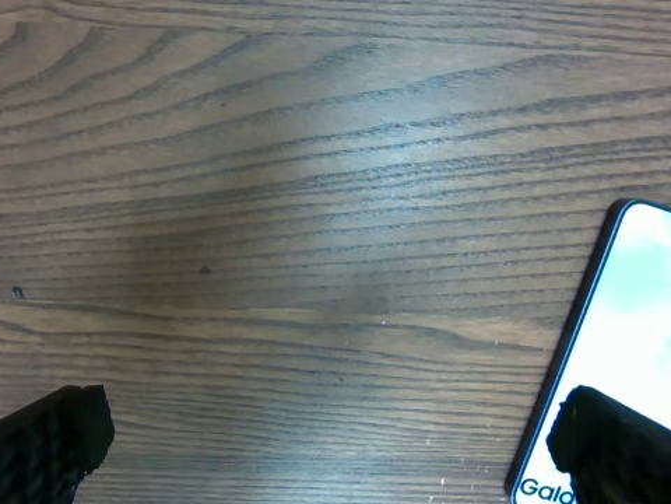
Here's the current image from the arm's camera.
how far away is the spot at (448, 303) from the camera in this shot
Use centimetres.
Around 21.3cm.
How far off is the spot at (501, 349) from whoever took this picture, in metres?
Around 0.218m.
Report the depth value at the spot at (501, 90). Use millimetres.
Around 201mm.
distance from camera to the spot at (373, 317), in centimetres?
Around 21.1cm.
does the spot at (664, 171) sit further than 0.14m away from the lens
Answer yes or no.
Yes.
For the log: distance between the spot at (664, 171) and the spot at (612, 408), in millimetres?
Around 176mm.
